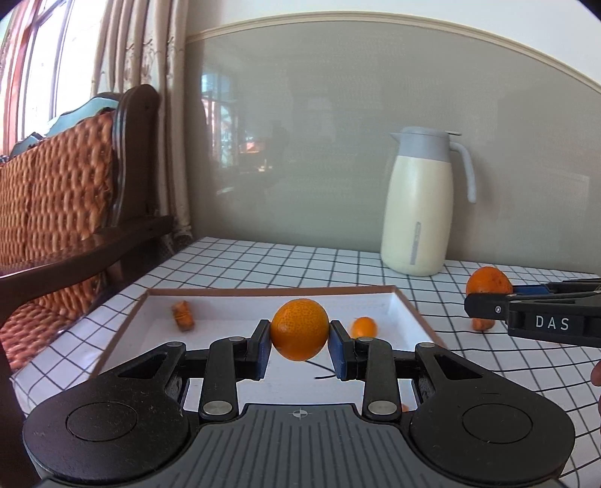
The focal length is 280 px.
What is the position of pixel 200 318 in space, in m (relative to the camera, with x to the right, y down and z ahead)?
(-0.129, 0.076, 0.343)

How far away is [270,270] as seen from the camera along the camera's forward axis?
19.94 inches

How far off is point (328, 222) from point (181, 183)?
0.378m

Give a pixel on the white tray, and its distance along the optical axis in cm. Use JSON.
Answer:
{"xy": [239, 308], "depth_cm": 34.5}

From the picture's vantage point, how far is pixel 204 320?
34.4 cm

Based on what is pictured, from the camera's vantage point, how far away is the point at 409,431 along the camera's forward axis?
5.2 centimetres

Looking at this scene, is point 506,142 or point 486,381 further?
point 506,142

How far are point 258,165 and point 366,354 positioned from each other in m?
0.600

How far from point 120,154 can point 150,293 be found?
15.06 inches

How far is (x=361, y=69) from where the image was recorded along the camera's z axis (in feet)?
1.652

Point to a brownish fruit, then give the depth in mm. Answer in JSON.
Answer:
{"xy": [182, 315], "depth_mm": 312}

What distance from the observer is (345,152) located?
1.901 feet

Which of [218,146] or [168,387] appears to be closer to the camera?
[168,387]

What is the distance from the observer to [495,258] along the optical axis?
0.572 metres

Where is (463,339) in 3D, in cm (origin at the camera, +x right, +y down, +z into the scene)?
(21.4, 10.5, 31.5)

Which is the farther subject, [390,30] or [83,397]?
[390,30]

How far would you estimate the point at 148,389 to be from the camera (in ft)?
0.204

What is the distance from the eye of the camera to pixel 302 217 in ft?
2.131

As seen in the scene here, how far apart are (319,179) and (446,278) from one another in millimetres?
341
